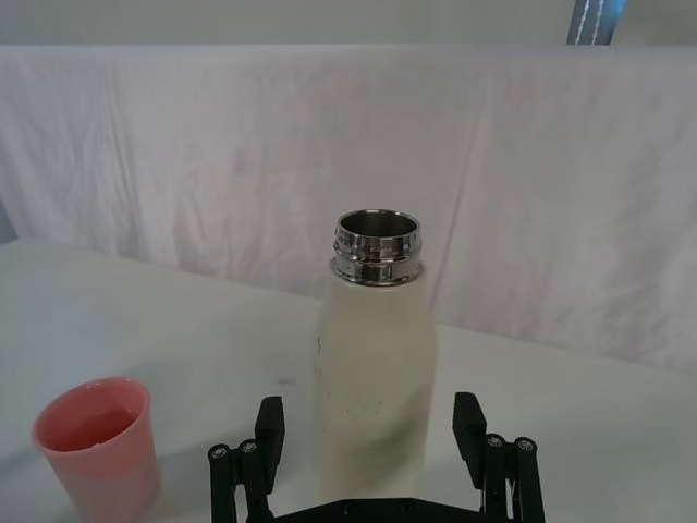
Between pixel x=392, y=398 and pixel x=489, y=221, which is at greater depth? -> pixel x=489, y=221
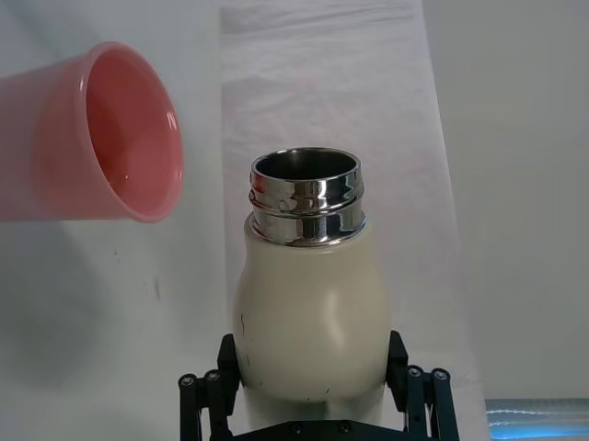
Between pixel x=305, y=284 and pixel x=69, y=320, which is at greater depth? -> pixel x=69, y=320
